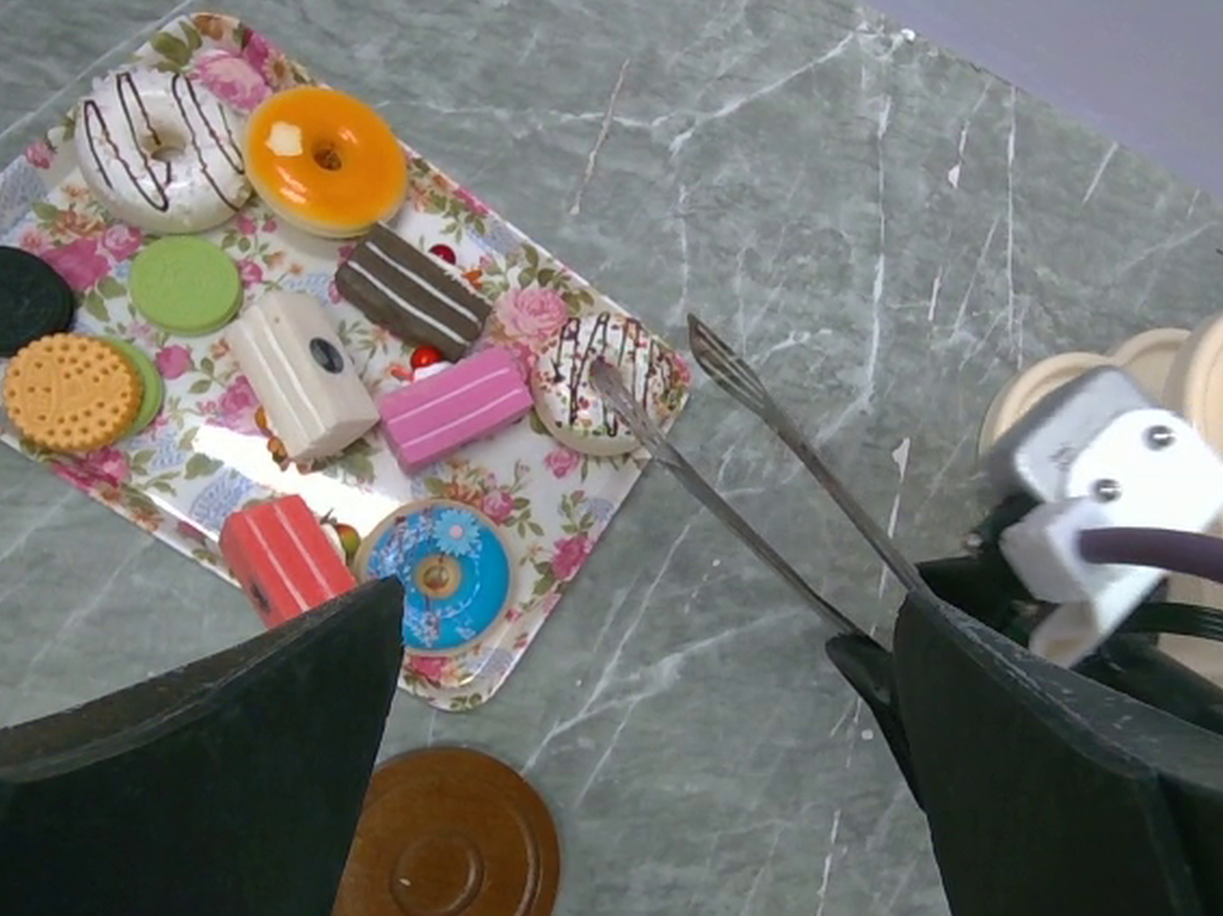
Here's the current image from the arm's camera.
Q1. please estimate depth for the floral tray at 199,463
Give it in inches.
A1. About 14.5 inches from the camera.

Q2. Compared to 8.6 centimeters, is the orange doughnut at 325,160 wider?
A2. no

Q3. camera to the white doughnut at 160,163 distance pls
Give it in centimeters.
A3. 35.6 centimeters from the camera.

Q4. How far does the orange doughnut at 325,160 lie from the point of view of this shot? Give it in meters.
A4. Around 0.387 meters.

